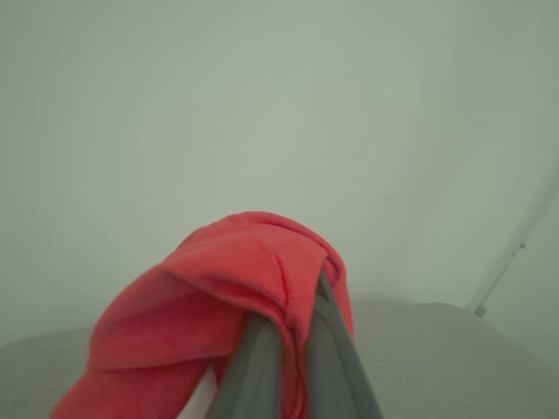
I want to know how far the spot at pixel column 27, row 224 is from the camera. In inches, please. 15.4
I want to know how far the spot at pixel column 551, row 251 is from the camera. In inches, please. 30.1
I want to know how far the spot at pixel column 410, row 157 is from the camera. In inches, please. 22.4
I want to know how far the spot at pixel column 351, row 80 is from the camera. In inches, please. 18.4
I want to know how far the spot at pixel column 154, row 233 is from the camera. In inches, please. 18.4
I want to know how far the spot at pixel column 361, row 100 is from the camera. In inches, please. 19.2
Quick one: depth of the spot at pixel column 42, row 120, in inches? 14.0
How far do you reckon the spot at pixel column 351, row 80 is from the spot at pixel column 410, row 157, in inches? 8.1
